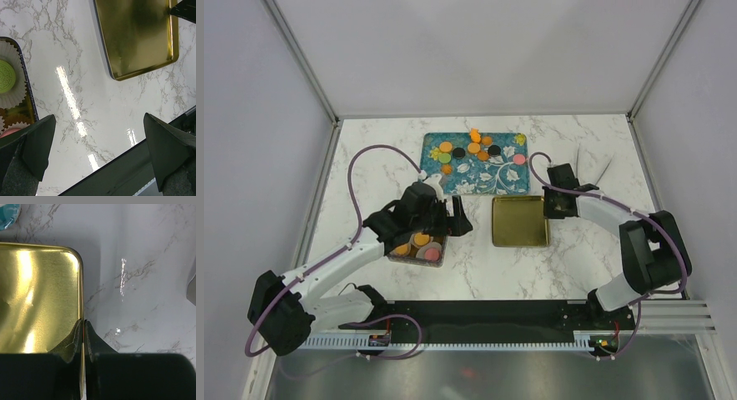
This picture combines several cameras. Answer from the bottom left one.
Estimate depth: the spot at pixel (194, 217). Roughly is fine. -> about 13 cm
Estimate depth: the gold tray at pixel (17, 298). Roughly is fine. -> about 16 cm
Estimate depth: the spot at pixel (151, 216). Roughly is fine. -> about 13 cm
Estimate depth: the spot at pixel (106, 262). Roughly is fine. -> about 14 cm
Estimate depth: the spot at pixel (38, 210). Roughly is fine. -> about 13 cm
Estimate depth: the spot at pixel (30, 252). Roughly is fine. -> about 14 cm
